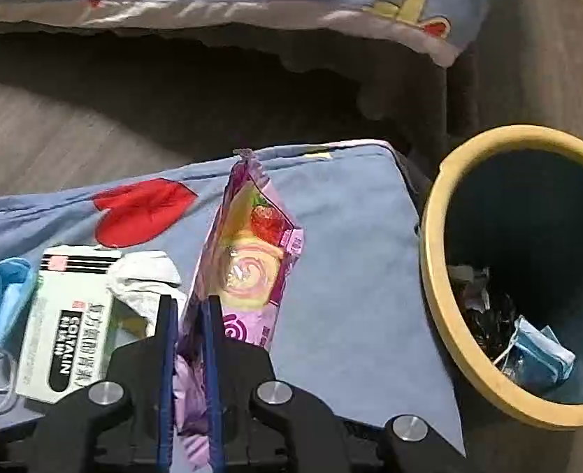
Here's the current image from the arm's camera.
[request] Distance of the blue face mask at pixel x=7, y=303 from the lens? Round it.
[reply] 0.27 m.
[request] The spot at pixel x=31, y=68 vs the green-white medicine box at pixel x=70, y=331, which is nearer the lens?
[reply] The green-white medicine box at pixel x=70, y=331.
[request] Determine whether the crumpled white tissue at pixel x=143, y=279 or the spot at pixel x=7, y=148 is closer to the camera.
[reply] The crumpled white tissue at pixel x=143, y=279.
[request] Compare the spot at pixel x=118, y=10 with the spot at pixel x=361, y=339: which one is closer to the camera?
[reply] The spot at pixel x=361, y=339.
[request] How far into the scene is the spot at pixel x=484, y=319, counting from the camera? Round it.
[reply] 0.45 m.
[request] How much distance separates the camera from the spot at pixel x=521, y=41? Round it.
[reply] 0.84 m.
